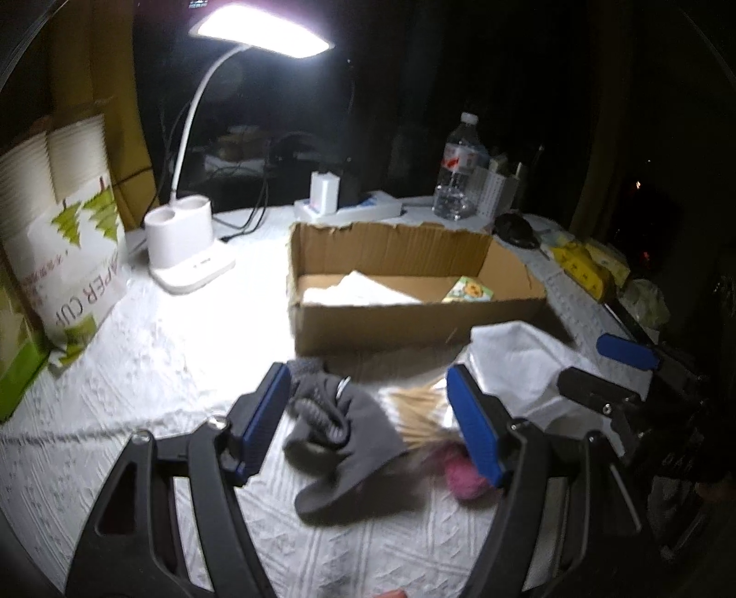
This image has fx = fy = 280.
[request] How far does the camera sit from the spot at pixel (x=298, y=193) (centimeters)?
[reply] 45.0 centimeters
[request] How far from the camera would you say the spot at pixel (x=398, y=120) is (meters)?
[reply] 0.507 meters
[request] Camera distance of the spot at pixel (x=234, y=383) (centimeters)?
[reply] 20.2 centimeters
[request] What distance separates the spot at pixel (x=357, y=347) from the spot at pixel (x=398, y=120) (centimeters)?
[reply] 49.6 centimeters
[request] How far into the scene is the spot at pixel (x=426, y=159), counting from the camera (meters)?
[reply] 0.601 meters
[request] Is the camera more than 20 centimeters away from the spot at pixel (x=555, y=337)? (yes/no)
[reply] yes
